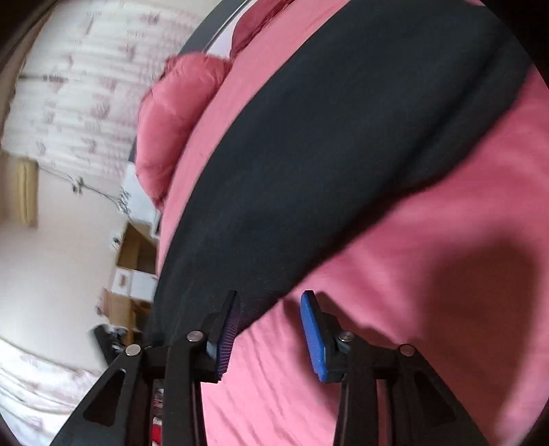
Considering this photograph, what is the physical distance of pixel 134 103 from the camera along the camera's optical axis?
1.265 meters

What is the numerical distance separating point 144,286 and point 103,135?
4.706ft

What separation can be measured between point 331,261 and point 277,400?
115mm

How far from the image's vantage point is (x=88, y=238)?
5.896ft

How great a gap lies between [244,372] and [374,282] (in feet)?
0.475

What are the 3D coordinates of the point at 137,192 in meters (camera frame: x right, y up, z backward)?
(-1.273, 0.441, -1.724)

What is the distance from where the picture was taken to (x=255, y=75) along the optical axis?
0.359 m

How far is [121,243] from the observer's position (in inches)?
70.49

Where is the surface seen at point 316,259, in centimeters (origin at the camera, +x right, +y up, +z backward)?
(3.2, -1.4, -13.7)

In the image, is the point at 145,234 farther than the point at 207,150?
Yes

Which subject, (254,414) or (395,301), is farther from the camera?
(254,414)

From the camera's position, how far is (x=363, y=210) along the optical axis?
115 millimetres

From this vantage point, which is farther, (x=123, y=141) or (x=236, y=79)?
(x=123, y=141)

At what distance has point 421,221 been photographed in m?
0.086

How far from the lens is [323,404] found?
9.6 centimetres

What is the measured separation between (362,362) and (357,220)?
82 mm

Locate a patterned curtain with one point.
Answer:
[86,75]

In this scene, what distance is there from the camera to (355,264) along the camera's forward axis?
0.368ft
